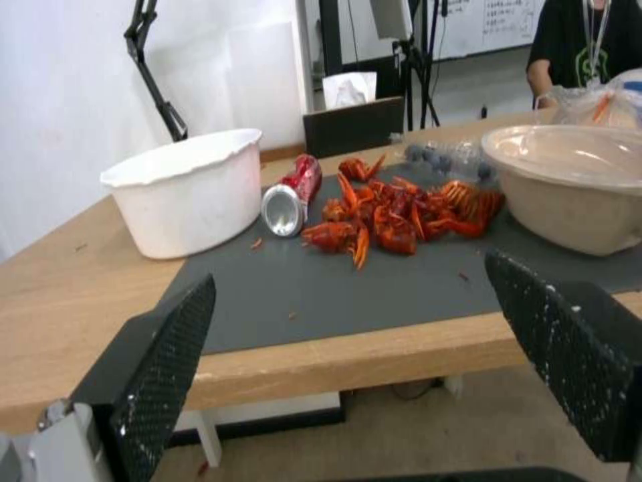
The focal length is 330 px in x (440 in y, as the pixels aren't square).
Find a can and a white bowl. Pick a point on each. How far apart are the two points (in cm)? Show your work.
Can: pixel (288, 198), depth ~ 41.4 cm
White bowl: pixel (188, 195), depth ~ 40.1 cm
Gap across the image ~ 12.2 cm
Depth gap = 41.4 - 40.1 = 1.3 cm
Total distance = sqrt(gap across the image**2 + depth gap**2) = sqrt(12.2**2 + 1.3**2) = 12.3 cm
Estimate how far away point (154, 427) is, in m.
0.08
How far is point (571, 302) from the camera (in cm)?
8.3
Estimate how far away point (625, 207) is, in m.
0.26
